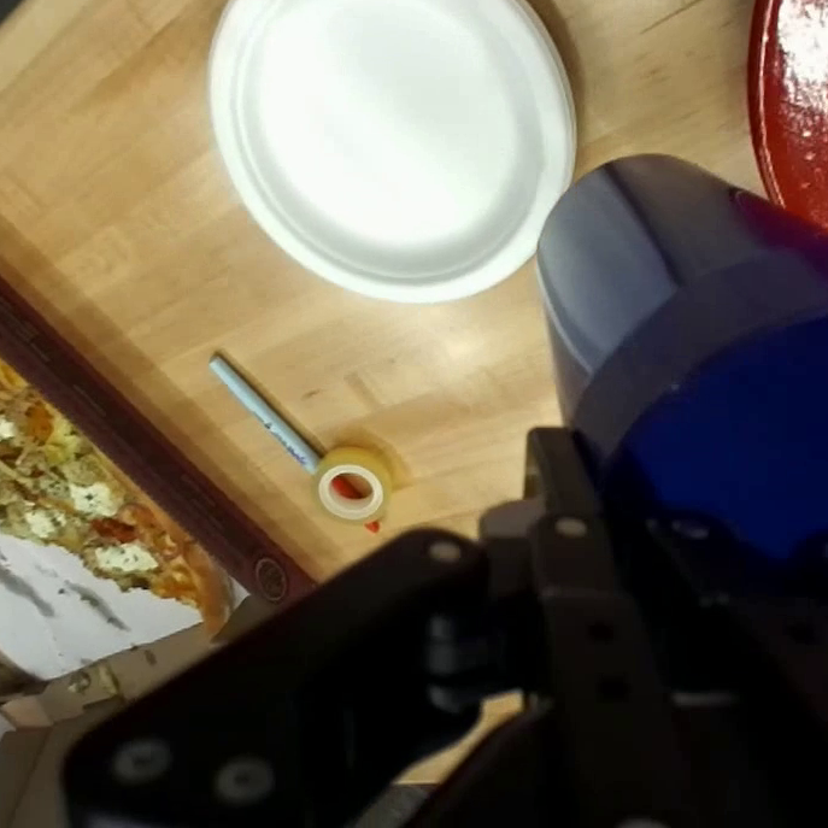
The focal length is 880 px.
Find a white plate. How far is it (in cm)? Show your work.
Location: (391, 88)
Opposite edges: (215, 131), (574, 131)
Span in the image = 574 - 215 = 359 px
Physical span ≈ 15.2 cm
Distance from the camera = focal length · physical span / span in the image = 880 · 15.2 / 359 = 37.3 cm
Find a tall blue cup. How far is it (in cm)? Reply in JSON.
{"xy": [809, 395], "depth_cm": 19.8}
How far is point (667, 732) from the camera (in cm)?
8.0
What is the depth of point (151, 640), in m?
0.717
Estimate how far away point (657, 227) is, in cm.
19.1
